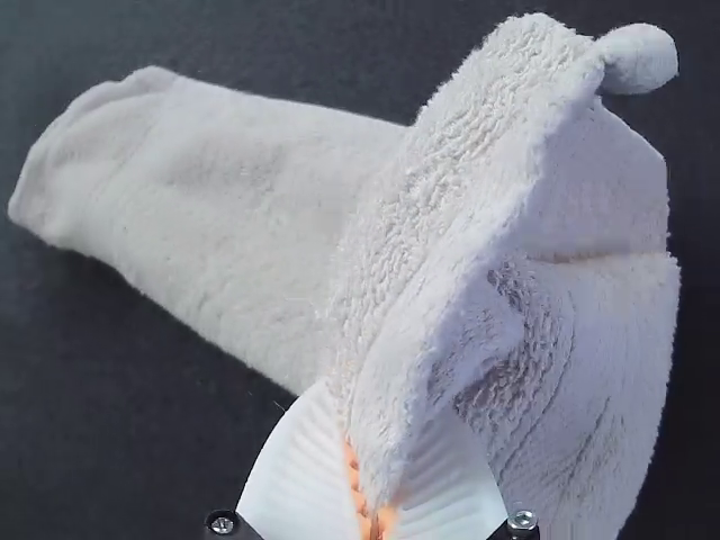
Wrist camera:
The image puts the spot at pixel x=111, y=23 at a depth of 35.8 cm.
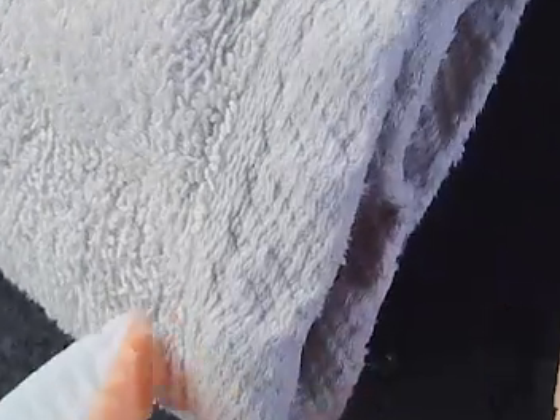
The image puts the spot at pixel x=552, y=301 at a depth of 12.0 cm.
